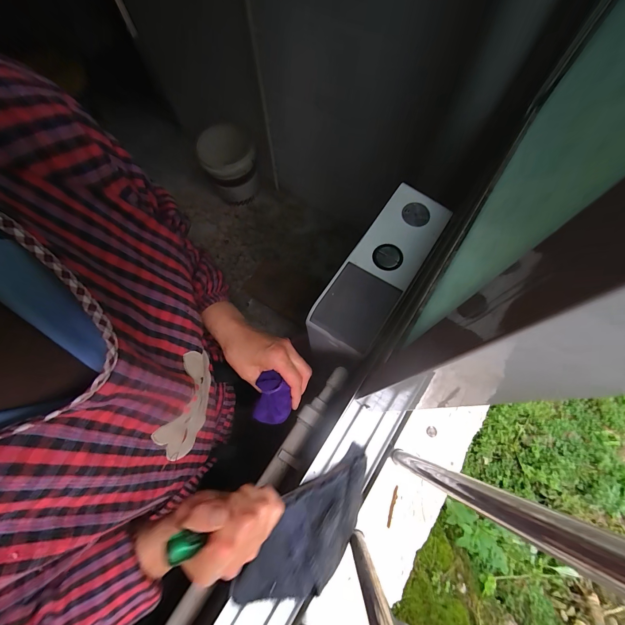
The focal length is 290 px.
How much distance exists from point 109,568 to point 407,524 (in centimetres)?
33.7

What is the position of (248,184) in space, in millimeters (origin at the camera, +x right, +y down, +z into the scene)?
(-353, -701, 1568)

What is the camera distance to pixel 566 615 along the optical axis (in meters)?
1.748

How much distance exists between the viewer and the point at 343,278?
0.524 metres

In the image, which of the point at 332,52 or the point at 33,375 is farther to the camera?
the point at 332,52

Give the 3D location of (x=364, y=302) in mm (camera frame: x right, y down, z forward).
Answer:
(92, -18, 511)

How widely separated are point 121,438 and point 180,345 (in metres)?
0.086

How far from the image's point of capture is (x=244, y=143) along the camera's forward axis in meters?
1.347

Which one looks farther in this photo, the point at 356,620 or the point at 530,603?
the point at 530,603

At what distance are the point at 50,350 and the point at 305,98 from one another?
1.331 meters

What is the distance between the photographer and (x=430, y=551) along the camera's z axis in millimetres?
1804

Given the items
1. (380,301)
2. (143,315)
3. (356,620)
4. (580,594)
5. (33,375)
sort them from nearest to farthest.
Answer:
(33,375) → (143,315) → (356,620) → (380,301) → (580,594)

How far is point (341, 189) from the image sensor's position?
4.840 ft

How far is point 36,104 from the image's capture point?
0.583 feet

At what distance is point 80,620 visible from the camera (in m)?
0.264

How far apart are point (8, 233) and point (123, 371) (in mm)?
95

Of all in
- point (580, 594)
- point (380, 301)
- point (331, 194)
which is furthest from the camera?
point (580, 594)

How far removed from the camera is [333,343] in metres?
0.529

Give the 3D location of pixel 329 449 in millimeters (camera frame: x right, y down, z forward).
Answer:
(22, 182, 382)

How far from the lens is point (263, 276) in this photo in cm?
157.8

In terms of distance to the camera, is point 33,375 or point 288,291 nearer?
point 33,375

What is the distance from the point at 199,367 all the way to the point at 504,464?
279.3cm

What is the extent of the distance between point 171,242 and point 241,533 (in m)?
0.270
